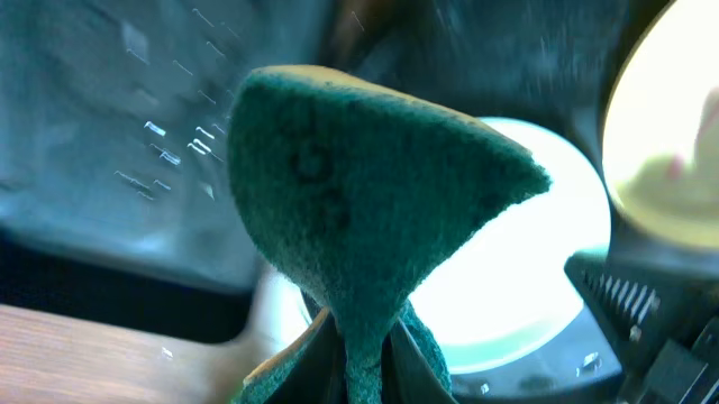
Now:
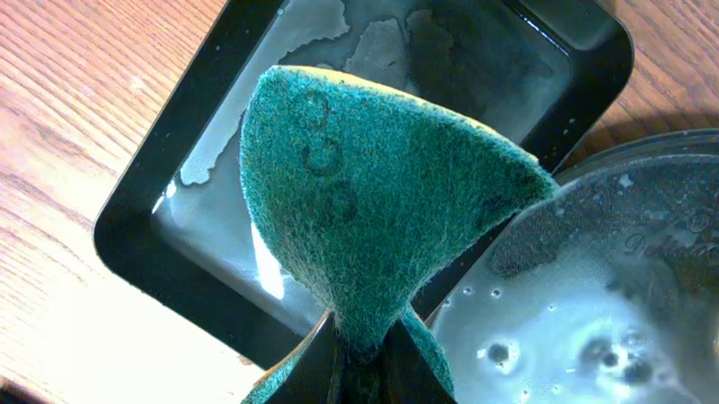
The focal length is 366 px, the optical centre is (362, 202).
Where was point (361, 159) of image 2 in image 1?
moved
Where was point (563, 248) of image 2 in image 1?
hidden
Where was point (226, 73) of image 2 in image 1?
out of view
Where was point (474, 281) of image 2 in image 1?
hidden
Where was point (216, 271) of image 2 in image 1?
[94, 259]
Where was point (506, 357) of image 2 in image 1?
hidden
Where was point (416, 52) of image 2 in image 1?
out of view
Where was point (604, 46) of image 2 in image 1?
out of view
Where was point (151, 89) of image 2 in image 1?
out of view
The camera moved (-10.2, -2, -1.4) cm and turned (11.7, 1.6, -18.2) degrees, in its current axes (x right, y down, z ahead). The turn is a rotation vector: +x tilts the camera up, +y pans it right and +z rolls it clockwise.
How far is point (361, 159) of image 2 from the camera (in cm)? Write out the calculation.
Match in image 1: it moved, so can't triangulate
Estimated depth ≈ 6.7 cm
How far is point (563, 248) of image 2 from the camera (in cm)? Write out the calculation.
Match in image 1: hidden, so can't triangulate
Estimated depth ≈ 24.0 cm
